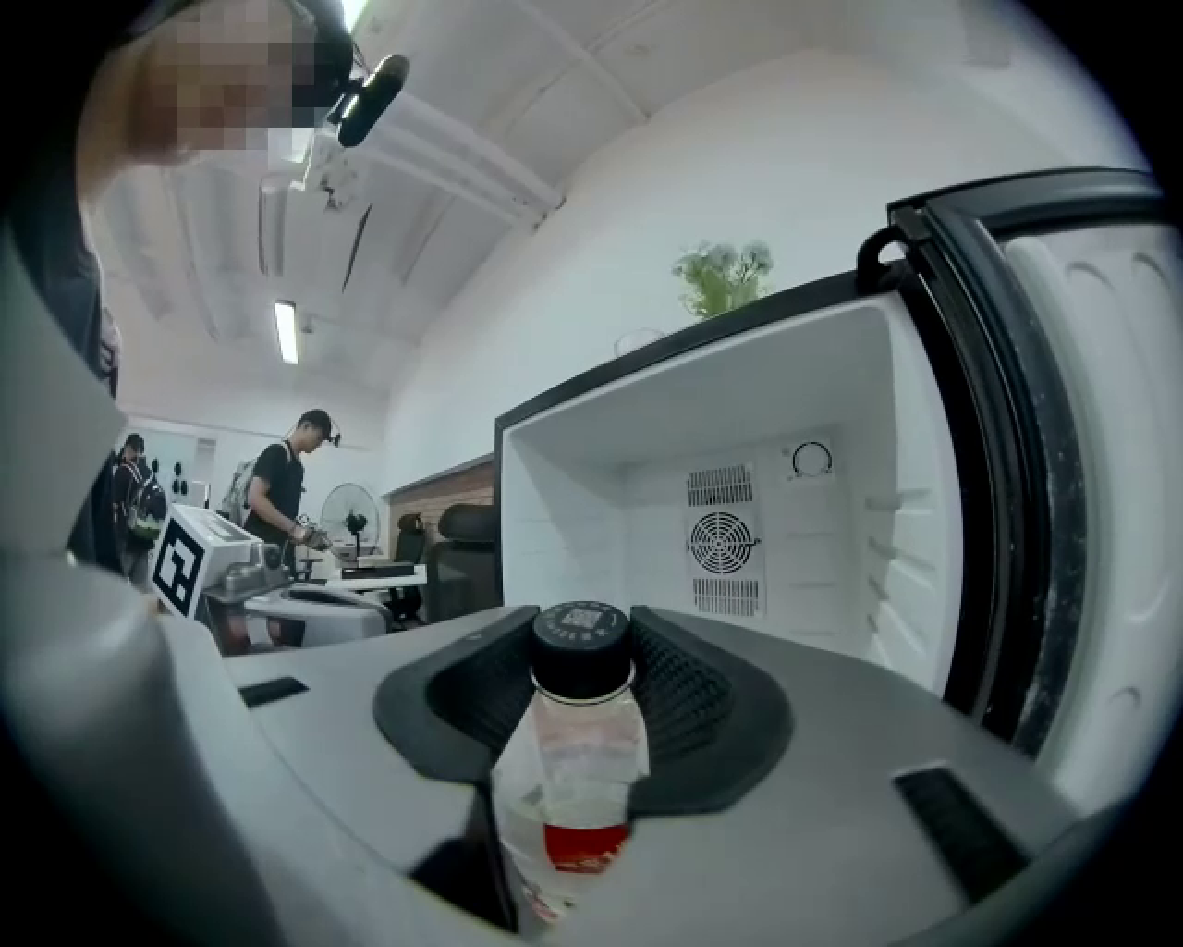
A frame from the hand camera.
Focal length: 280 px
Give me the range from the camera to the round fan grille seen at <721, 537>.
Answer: 35.2 centimeters from the camera.
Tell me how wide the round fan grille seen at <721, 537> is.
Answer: It measures about 8.5 centimeters.
